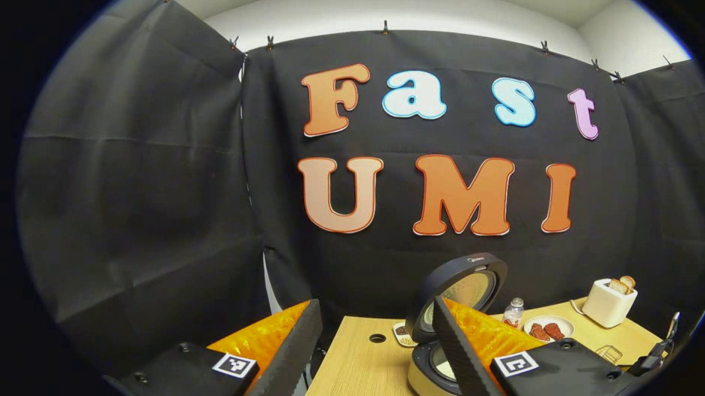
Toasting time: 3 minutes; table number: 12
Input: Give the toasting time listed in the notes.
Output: 3 minutes
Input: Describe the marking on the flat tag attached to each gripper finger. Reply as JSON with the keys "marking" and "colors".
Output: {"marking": "square fiducial marker", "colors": ["black", "white"]}
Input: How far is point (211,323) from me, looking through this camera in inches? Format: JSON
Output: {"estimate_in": 22.9}
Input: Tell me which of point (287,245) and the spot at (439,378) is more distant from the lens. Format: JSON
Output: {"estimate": "point (287,245)"}
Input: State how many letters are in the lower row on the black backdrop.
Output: Three
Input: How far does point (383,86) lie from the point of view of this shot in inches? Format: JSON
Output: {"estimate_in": 32.2}
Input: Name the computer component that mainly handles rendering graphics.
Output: The GPU
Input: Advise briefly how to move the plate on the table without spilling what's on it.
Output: Keep it level and move slowly.
